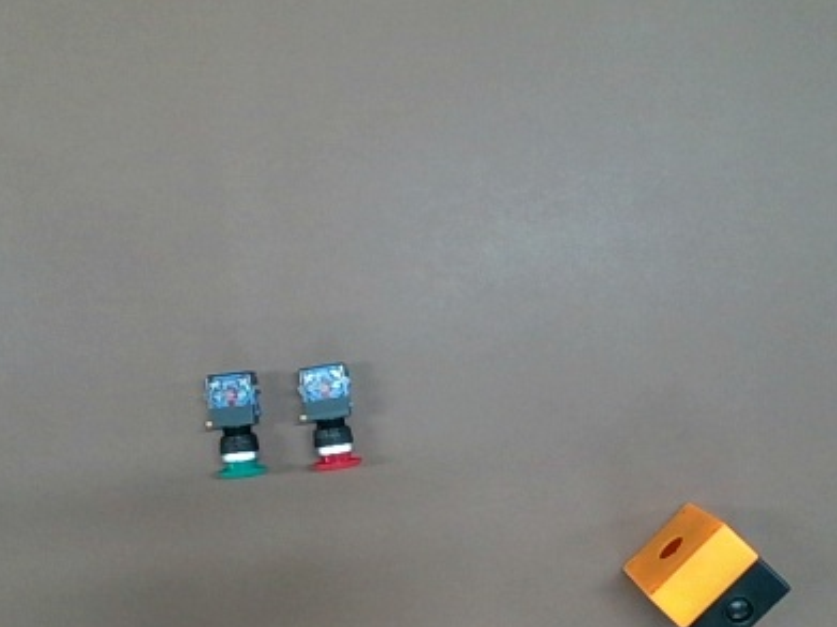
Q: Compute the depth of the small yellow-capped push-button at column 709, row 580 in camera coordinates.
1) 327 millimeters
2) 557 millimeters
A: 2
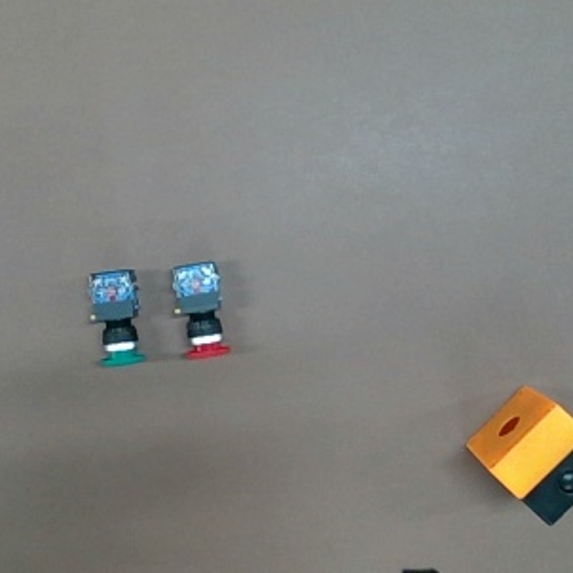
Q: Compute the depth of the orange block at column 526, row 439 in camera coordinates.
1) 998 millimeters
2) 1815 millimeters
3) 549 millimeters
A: 3
